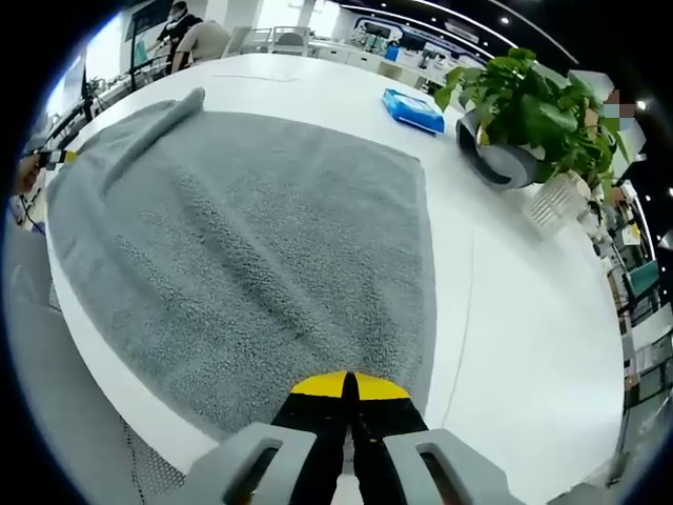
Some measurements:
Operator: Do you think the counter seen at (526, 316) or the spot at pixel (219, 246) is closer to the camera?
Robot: spot at pixel (219, 246)
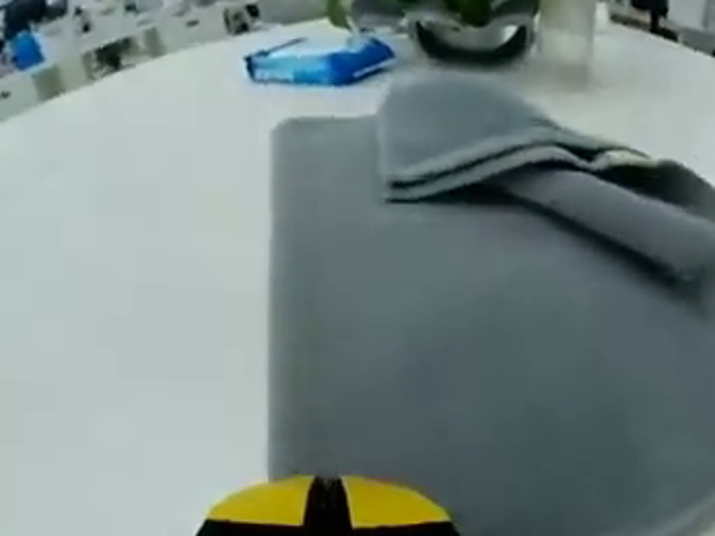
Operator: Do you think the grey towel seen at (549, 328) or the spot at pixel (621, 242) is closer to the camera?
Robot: grey towel seen at (549, 328)
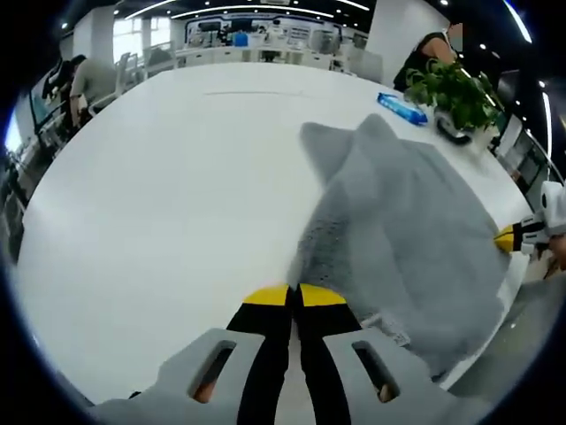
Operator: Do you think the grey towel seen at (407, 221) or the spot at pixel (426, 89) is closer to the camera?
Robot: grey towel seen at (407, 221)
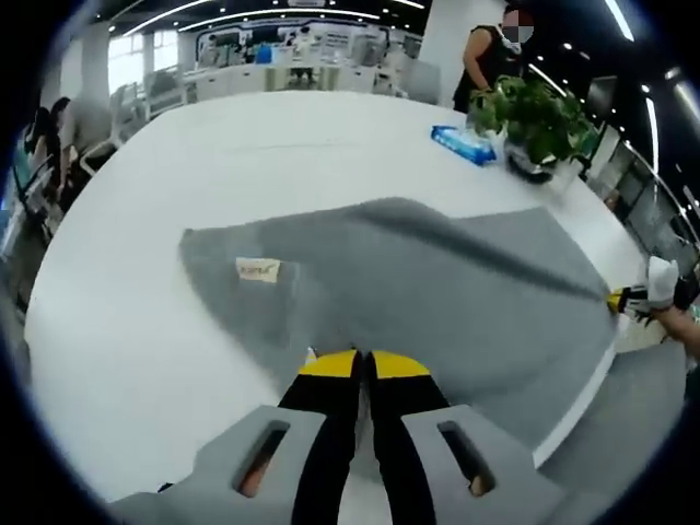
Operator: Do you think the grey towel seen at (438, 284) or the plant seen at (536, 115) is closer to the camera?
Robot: grey towel
